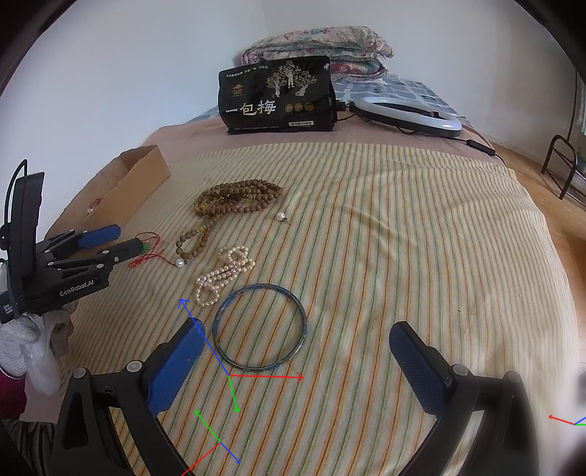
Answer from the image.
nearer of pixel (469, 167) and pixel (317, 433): pixel (317, 433)
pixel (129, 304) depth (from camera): 18.1 centimeters
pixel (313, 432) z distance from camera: 10.5 centimeters
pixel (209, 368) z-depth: 13.8 centimeters
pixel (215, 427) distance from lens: 11.0 centimeters
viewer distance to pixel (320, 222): 21.0 centimeters
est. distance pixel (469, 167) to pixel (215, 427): 42.8 centimeters
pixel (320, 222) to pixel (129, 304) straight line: 21.1 centimeters
